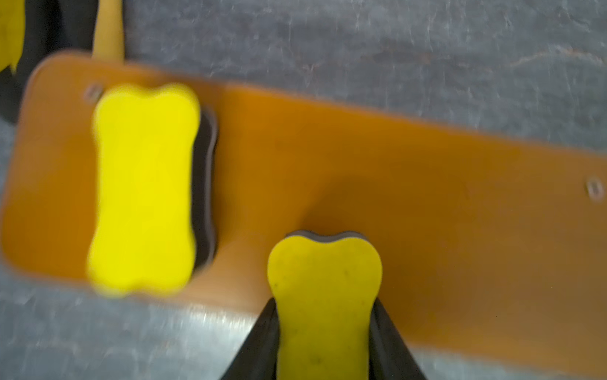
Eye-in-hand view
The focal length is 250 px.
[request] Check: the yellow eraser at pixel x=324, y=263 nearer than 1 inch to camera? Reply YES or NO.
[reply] NO
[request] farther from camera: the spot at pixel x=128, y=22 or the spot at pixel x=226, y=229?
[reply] spot at pixel x=128, y=22
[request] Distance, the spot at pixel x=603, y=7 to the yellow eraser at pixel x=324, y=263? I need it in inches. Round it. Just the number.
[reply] 17
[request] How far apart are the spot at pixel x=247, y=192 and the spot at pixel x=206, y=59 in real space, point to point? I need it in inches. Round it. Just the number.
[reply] 8
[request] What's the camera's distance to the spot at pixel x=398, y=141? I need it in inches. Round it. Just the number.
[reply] 4
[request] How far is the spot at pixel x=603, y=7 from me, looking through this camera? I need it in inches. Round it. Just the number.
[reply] 10
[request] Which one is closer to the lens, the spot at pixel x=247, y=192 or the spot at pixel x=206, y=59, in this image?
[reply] spot at pixel x=247, y=192
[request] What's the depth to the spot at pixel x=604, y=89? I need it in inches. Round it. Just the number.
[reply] 10
